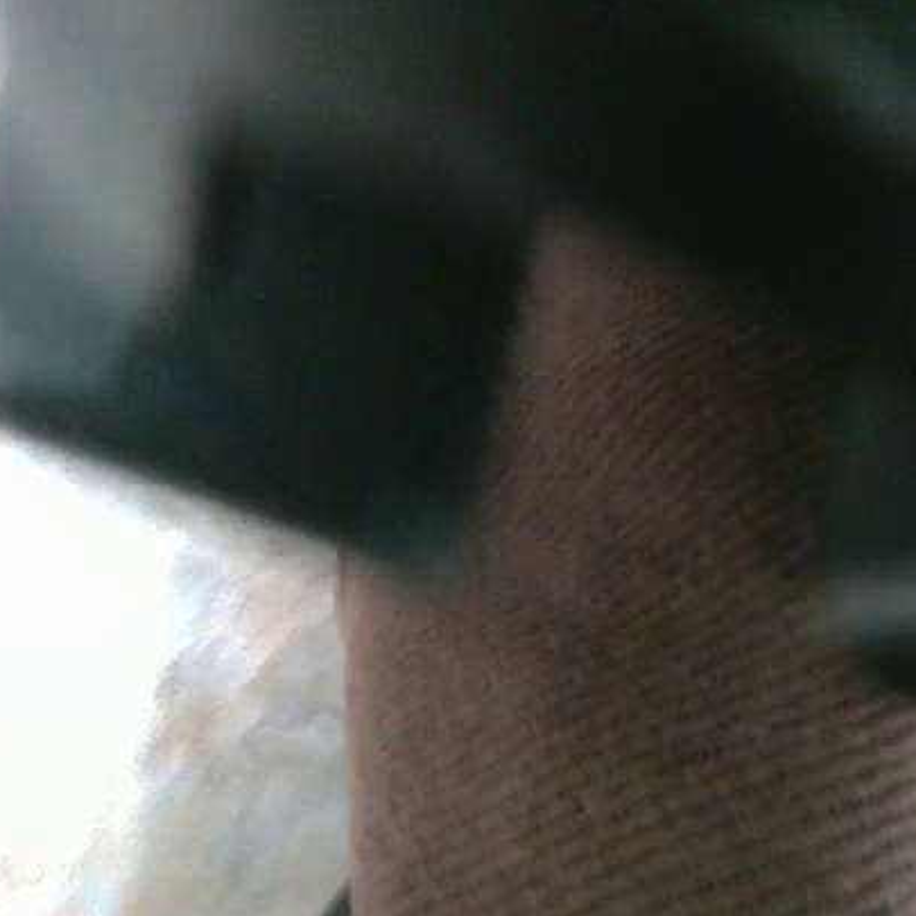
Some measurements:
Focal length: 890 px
* **side offset the long pants @ column 690, row 844:** Right: 5 mm.
